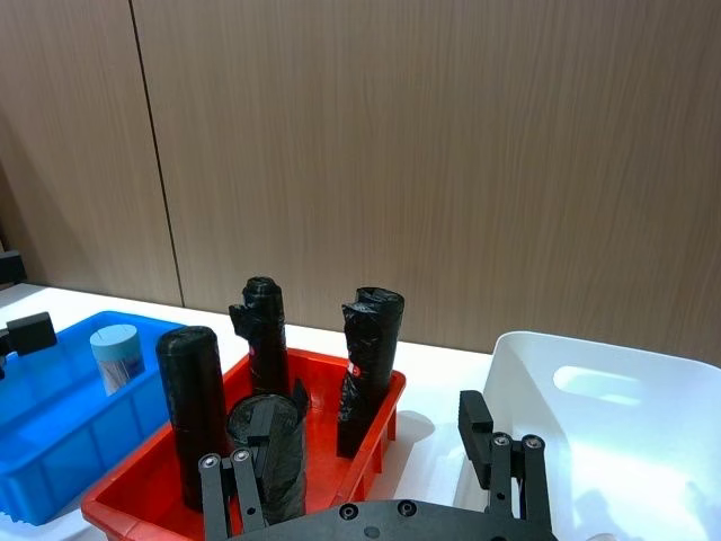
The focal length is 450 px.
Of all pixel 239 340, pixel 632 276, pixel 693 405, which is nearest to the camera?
pixel 693 405

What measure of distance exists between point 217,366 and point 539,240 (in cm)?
40.4

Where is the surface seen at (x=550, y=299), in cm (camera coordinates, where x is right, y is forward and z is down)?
(24.7, 56.9, 3.6)

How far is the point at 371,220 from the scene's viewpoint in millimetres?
604

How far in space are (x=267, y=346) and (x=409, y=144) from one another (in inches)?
11.79

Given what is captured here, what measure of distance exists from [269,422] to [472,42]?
0.486 m

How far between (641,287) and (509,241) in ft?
0.535

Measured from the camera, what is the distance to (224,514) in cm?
12.0

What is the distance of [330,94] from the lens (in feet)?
1.835

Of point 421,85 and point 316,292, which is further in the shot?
point 316,292

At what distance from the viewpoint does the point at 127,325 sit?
52.2 centimetres

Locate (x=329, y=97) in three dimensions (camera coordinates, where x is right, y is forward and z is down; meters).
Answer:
(-0.037, 0.562, -0.221)

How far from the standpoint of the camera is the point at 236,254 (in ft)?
2.259

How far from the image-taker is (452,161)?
544 millimetres

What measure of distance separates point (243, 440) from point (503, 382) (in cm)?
28.6

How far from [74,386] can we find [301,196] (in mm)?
374

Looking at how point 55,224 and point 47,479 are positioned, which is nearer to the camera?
point 47,479

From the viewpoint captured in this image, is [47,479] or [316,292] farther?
[316,292]

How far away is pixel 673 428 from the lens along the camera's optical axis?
0.403 meters

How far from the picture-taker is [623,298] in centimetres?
54.0

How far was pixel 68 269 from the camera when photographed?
2.654 feet

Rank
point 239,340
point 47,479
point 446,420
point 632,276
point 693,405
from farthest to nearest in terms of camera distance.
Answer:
point 239,340 > point 632,276 > point 446,420 > point 693,405 > point 47,479

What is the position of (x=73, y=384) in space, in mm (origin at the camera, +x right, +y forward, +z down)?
(-352, 544, 141)
